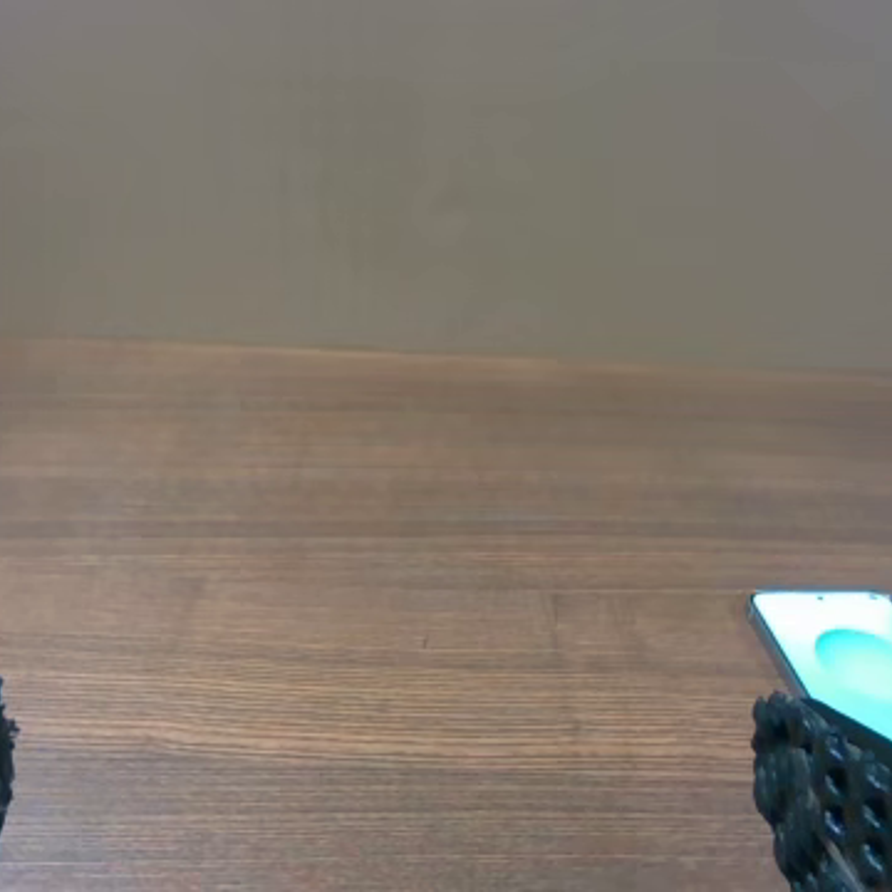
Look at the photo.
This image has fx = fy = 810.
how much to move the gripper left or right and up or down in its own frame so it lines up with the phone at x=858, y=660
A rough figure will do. right: 197 mm; down: 160 mm
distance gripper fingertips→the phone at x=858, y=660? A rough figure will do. 321 mm
